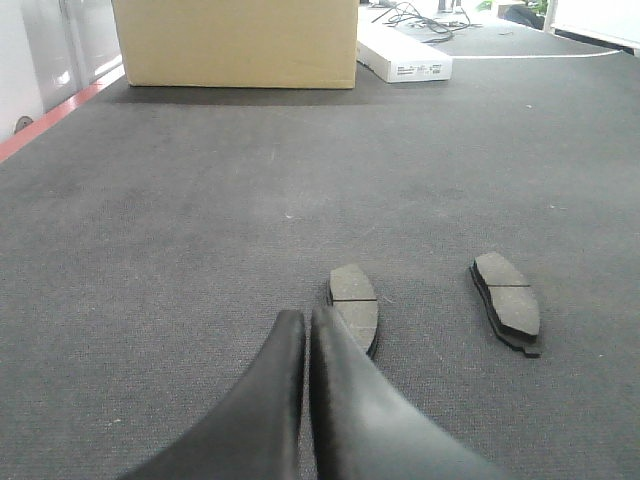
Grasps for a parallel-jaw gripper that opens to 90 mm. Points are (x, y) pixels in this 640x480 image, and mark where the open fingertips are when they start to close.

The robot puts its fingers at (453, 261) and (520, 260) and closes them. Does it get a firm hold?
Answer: No

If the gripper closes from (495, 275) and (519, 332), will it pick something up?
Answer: No

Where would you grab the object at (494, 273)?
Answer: [[467, 298], [544, 301]]

